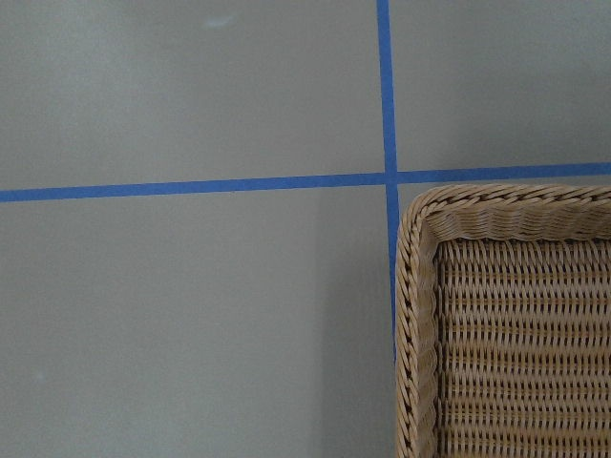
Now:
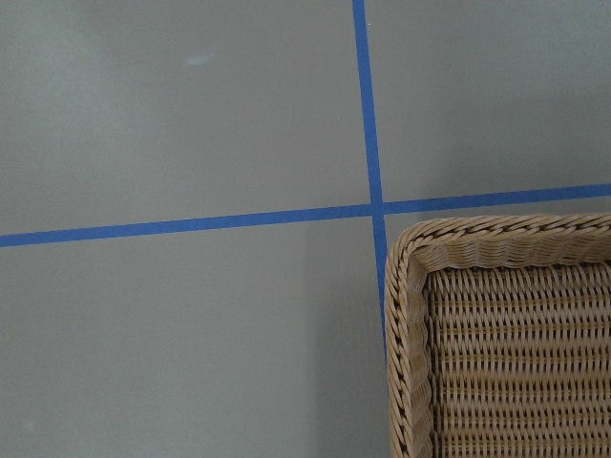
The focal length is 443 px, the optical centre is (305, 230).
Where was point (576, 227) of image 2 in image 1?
[591, 198]
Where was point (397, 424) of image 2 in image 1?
[403, 385]
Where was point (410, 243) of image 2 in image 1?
[424, 208]
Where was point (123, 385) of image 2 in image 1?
[133, 341]
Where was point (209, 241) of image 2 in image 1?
[222, 204]
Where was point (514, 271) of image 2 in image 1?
[525, 244]
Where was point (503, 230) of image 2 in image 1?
[518, 198]
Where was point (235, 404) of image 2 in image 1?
[242, 364]
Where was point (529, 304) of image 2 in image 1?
[539, 278]
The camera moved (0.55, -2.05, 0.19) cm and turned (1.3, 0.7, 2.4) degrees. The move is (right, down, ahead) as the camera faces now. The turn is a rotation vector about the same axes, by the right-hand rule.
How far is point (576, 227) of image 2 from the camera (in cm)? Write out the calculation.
In image 1: (591, 198)
Lens distortion: small
With the camera's turn undone = (591, 198) rotated by (-1.3, -0.7, -2.4) degrees = (582, 197)
Parallax in y = 197 - 227 = -30 px
Pixels from centre = 197 - 230 = -33 px
Depth = (focal length * move down - pixels from centre * move ahead) / parallax = (443 * (-2.05) - (-33) * 0.19) / (-30) = (-908.15 - (-6.27)) / (-30) = -901.88 / (-30) = 30.1 cm
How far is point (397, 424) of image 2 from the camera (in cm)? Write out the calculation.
In image 1: (403, 385)
Lens distortion: small
With the camera's turn undone = (403, 385) rotated by (-1.3, -0.7, -2.4) degrees = (405, 392)
Parallax in y = 392 - 424 = -32 px
Pixels from centre = 392 - 230 = 162 px
Depth = (focal length * move down - pixels from centre * move ahead) / parallax = (443 * (-2.05) - 162 * 0.19) / (-32) = (-908.15 - 30.78) / (-32) = -938.93 / (-32) = 29.3 cm
